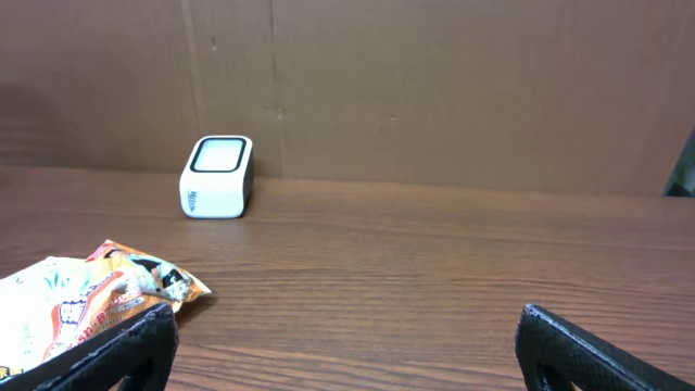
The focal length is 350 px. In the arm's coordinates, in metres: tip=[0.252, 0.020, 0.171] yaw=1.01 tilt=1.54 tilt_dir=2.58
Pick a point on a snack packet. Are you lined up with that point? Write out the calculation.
Snack packet: at (71, 297)
Going straight down, the gripper lands: below the image
Offset right in the image ~ -0.232 m
Offset up in the image ~ 0.155 m
Image right, in the arm's axes = (cos(yaw), sin(yaw)) = (cos(1.01), sin(1.01)) = (0.532, 0.847)
Image up, in the arm's axes = (-sin(yaw), cos(yaw)) = (-0.847, 0.532)
Move = offset right * image right + offset up * image up = -0.232 * (0.532, 0.847) + 0.155 * (-0.847, 0.532) = (-0.255, -0.114) m
Goal = tip + move = (0.252, 0.020) + (-0.255, -0.114) = (-0.003, -0.094) m
Length of the move = sqrt((-0.255)**2 + (-0.114)**2) = 0.279 m
Lined up (within 0.02 m)? 0.279 >= 0.02, so no
